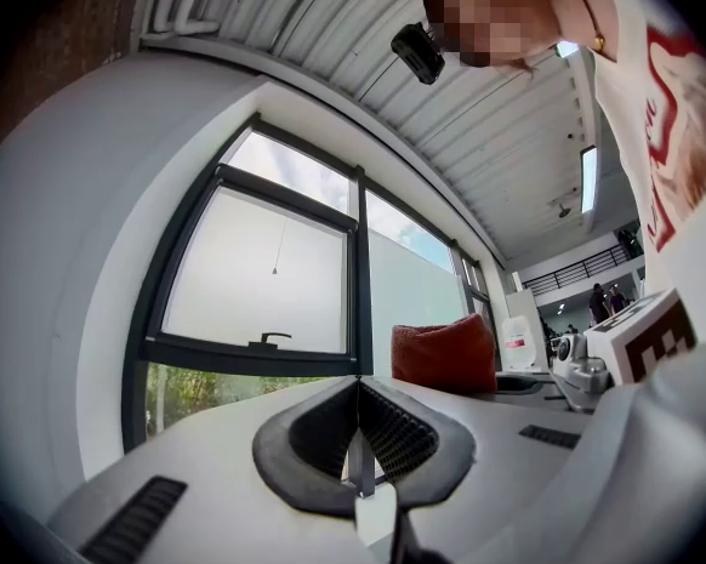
[request] I need to know which is nearer the camera, pixel 307,286 or pixel 445,206. Tell me briefly.
[reply] Looks like pixel 307,286.
[request] Distance between pixel 356,385 and pixel 479,204 please
Tell me briefly.
[reply] Around 291.7 centimeters, point to point.
[request] Give the depth of pixel 239,273 relative to the camera. Tell me briefly.
[reply] Estimated at 75.1 centimeters.
